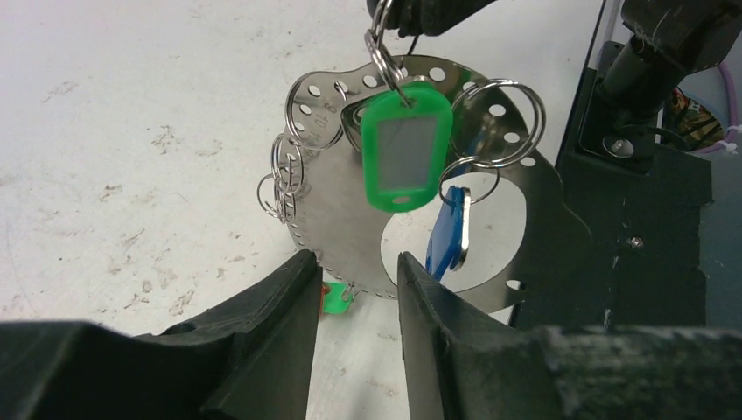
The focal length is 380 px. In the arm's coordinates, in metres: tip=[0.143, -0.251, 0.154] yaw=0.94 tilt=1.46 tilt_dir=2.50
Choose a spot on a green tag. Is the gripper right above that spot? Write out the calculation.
Green tag: pixel (405, 133)
Where the gripper would land: (352, 348)
Offset right in the image: about 0.013 m
Offset up in the image: about 0.009 m
Image right, in the arm's axes = (cos(yaw), sin(yaw)) = (cos(0.94), sin(0.94)) = (0.590, 0.808)
Image up, in the arm's axes = (-sin(yaw), cos(yaw)) = (-0.808, 0.590)
Move = offset right * image right + offset up * image up = 0.013 * (0.590, 0.808) + 0.009 * (-0.808, 0.590) = (0.000, 0.016) m
Goal = tip + move = (0.143, -0.251) + (0.000, 0.016) = (0.143, -0.235) m
Length of the move = sqrt(0.000^2 + 0.016^2) = 0.016 m
Lined up (within 0.02 m)? 0.016 < 0.02, so yes
